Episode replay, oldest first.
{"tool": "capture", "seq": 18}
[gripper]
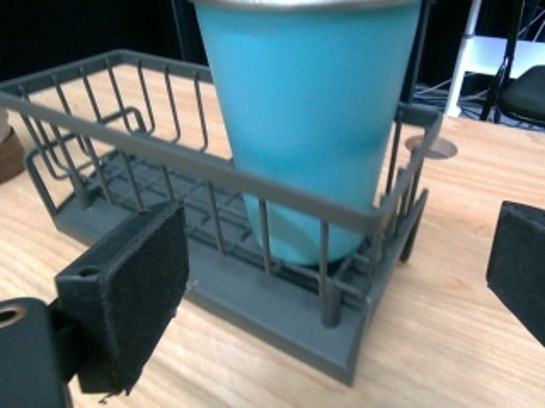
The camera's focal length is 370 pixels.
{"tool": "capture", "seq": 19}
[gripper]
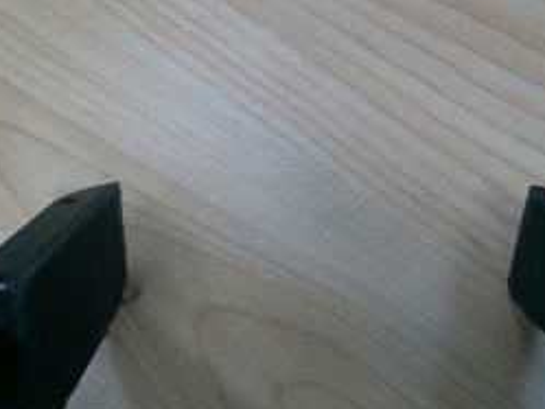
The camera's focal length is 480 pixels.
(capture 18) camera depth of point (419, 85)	196.5 cm.
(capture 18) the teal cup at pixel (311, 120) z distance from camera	12.0 cm.
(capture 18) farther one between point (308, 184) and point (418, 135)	Point (418, 135).
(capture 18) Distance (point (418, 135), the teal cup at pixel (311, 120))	29.0 cm.
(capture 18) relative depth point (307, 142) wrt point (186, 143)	-25.0 cm.
